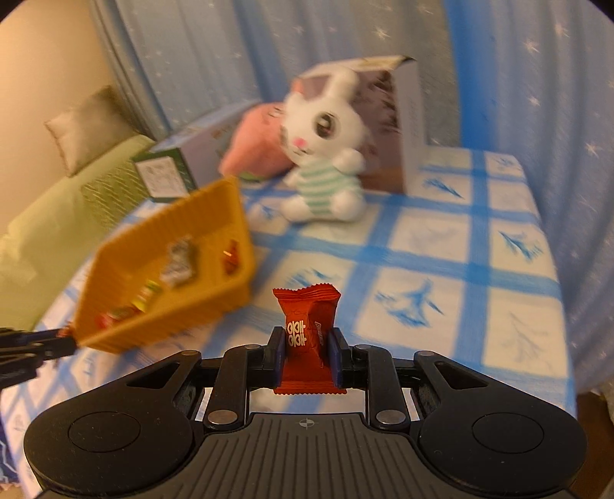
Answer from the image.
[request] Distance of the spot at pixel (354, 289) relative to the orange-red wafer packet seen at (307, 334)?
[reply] Somewhere around 0.167 m.
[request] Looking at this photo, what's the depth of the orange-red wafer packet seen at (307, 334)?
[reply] The orange-red wafer packet seen at (307, 334) sits about 0.132 m away.
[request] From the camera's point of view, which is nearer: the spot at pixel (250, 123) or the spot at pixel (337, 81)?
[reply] The spot at pixel (337, 81), by the look of it.
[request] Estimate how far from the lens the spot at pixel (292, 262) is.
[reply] Roughly 0.342 m from the viewpoint.
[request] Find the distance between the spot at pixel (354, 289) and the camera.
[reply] The camera is 0.292 m from the spot at pixel (354, 289).
